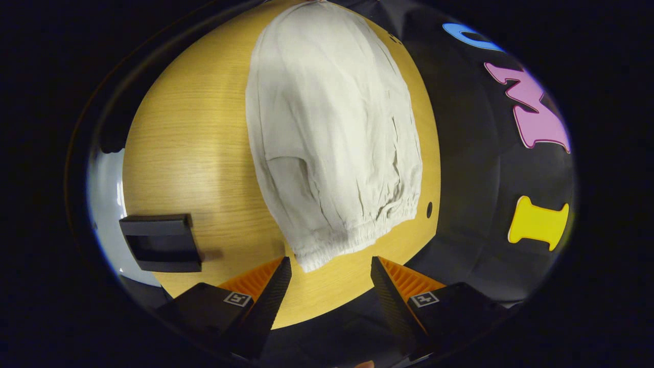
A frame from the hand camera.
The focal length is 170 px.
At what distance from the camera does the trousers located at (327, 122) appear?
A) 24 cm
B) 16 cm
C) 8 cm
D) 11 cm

B) 16 cm

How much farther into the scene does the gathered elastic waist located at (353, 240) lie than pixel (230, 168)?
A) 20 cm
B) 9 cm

B) 9 cm

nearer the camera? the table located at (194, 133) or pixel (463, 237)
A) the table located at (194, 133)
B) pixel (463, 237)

A) the table located at (194, 133)

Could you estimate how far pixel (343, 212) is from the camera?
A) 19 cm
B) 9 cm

A) 19 cm

